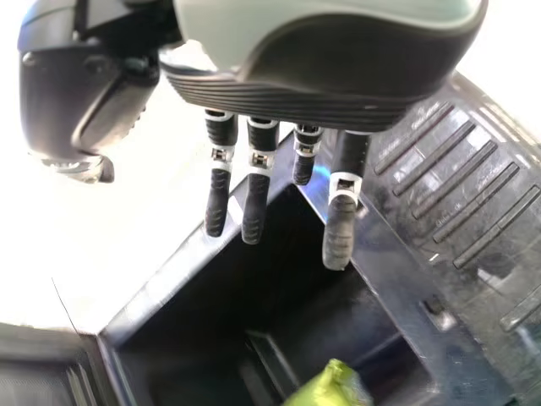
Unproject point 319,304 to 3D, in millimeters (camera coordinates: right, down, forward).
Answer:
(66, 213, 516)

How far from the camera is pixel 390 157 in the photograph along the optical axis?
0.596ft

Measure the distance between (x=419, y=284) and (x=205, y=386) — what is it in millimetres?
356

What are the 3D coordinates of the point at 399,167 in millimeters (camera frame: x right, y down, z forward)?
(70, -9, 178)

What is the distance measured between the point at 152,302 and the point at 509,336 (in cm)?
31.5

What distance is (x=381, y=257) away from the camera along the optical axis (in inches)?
7.41

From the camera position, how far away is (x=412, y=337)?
0.167 meters

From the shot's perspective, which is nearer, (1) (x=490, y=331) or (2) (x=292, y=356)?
(1) (x=490, y=331)

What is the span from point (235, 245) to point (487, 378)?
22.2cm

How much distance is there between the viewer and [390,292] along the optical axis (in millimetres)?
183

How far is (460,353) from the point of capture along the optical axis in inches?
5.78

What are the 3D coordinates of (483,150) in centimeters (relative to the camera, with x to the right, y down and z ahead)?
(11.4, -1.8, 15.3)

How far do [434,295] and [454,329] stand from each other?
2.5 cm

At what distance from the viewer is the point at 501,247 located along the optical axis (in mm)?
136

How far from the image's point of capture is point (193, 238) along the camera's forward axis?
28.8 cm

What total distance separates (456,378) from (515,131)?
151mm

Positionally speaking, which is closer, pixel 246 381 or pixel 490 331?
pixel 490 331

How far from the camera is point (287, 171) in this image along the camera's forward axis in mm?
249

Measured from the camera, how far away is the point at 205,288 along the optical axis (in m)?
0.304

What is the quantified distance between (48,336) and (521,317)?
1.369ft

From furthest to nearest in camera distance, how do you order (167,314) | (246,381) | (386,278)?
(246,381) → (167,314) → (386,278)

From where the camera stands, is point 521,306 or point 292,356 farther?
point 292,356

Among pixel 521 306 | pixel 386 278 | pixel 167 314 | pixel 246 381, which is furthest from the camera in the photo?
pixel 246 381
